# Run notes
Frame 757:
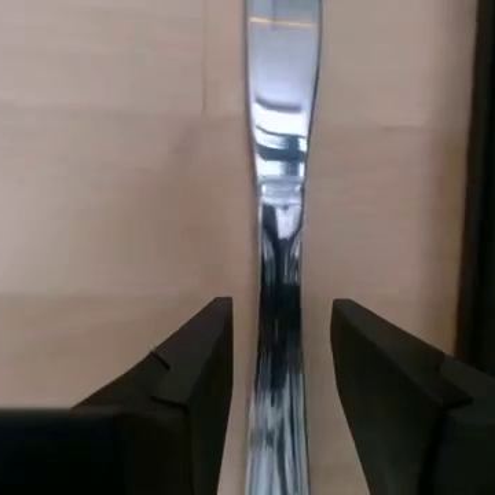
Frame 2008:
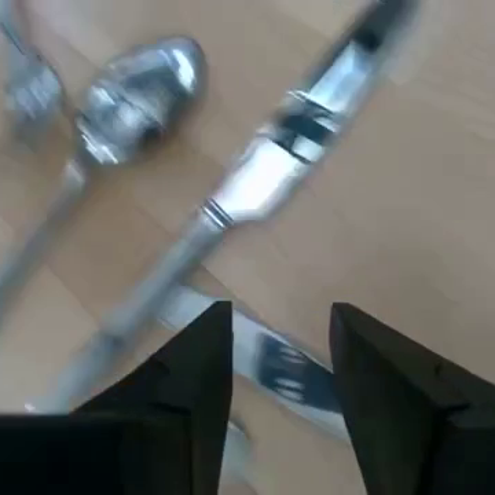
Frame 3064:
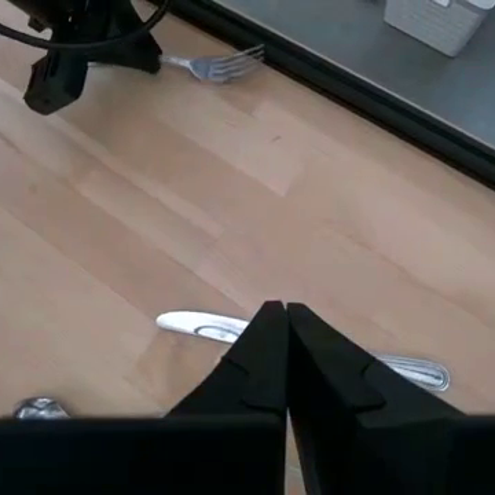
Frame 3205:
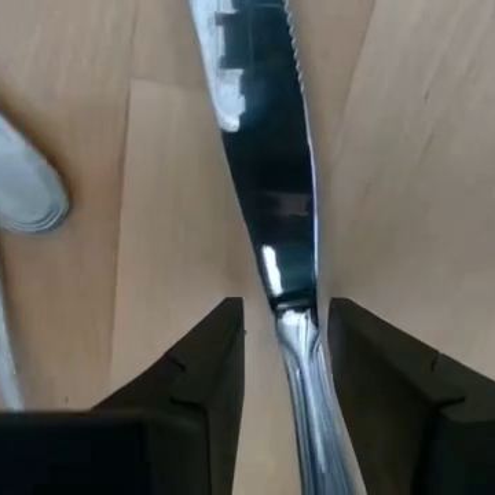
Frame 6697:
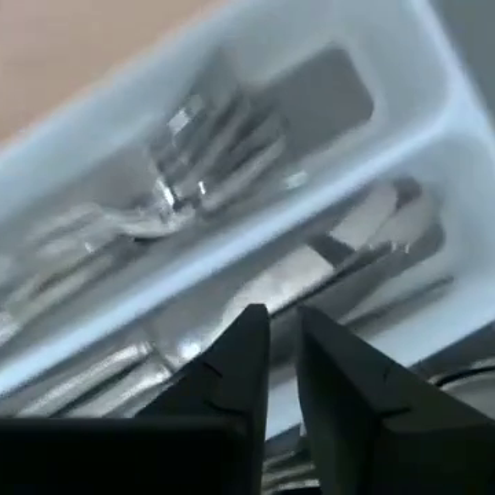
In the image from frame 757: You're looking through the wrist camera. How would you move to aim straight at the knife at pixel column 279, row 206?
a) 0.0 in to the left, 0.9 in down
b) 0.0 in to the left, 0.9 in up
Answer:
b
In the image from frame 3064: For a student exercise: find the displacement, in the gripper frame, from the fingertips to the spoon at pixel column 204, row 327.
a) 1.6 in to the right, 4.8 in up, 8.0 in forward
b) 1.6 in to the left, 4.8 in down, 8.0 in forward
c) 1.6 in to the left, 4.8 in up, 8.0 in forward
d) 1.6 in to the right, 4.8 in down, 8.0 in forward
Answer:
b
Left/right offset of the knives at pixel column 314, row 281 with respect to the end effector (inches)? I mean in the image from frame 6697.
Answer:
0.7 in to the right.
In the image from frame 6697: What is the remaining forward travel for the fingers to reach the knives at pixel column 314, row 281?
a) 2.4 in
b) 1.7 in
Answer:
a
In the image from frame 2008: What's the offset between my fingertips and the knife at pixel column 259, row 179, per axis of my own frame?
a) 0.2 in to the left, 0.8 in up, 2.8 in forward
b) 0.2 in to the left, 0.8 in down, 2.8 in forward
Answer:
a
